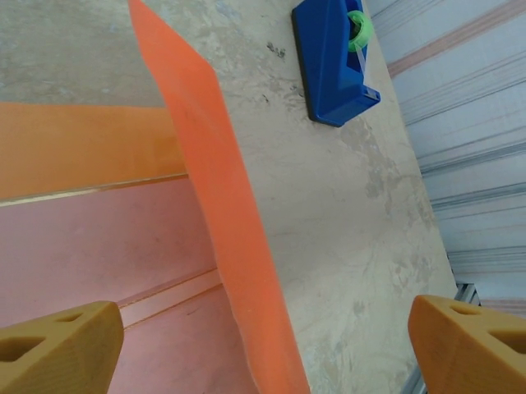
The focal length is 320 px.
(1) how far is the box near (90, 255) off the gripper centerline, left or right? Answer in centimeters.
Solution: left 7.0 centimeters
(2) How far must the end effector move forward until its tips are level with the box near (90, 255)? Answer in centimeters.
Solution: 3.6 centimeters
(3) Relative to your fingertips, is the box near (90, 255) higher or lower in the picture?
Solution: higher
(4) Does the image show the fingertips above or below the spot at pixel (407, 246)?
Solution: below
